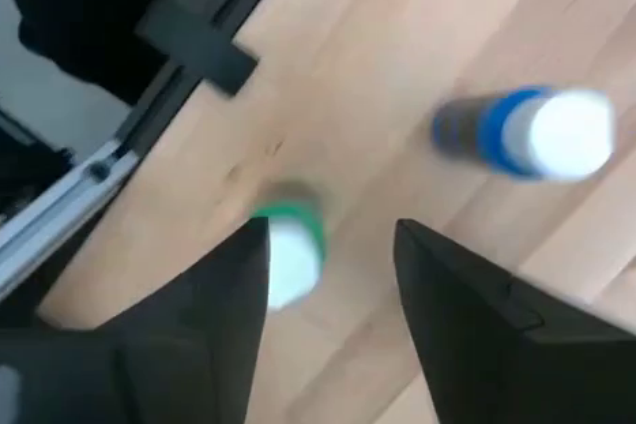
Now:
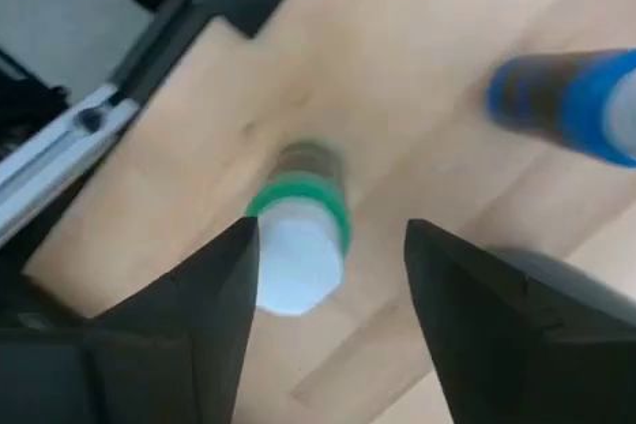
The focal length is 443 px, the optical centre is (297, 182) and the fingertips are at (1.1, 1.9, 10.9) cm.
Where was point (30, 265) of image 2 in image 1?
[46, 301]
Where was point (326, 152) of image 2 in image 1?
[302, 189]
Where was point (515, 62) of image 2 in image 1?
[450, 104]
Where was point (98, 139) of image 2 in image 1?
[105, 187]
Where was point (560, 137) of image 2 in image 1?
[482, 162]
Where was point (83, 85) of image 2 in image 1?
[84, 146]
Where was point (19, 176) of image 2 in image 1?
[37, 222]
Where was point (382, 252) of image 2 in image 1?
[356, 275]
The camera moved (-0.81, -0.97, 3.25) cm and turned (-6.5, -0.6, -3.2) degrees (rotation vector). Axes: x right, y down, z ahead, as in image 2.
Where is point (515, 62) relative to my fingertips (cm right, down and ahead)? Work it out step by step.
Match in image 1: (450, 104)
Lens distortion: small
Without the rotation = (450, 104) rotated by (6.5, 0.6, 3.2) degrees = (465, 60)
Shift in x = 465 - 515 = -50 px
Pixels from centre = 465 - 297 = 168 px
Depth = (focal length * move right - pixels from centre * move ahead) / shift = (443 * (-0.81) - 168 * 3.25) / (-50) = (-358.83 - 546) / (-50) = -904.83 / (-50) = 18.1 cm
Right of the camera = (x - centre x) * depth / focal length = (515 - 297) * 18.1 / 443 = 8.9 cm
Down from the camera = (y - centre y) * depth / focal length = (62 - 182) * 18.1 / 443 = -4.9 cm
Offset = (right, down, depth) - fingertips = (8.9, -4.9, 18.1) - (1.1, 1.9, 10.9) = (7.8, -6.8, 7.2) cm
Between the fingers? no
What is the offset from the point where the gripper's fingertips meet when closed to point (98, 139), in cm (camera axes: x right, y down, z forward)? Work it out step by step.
Match in image 1: (105, 187)
Lens distortion: small, but the point shifts too little to triangulate reliably
Depth by eye ~ 19.4 cm
Right of the camera = (x - centre x) * depth / focal length = (98 - 297) * 19.4 / 443 = -8.7 cm
Down from the camera = (y - centre y) * depth / focal length = (139 - 182) * 19.4 / 443 = -1.9 cm
Offset = (right, down, depth) - fingertips = (-8.7, -1.9, 19.4) - (1.1, 1.9, 10.9) = (-9.8, -3.8, 8.5) cm
Between the fingers? no
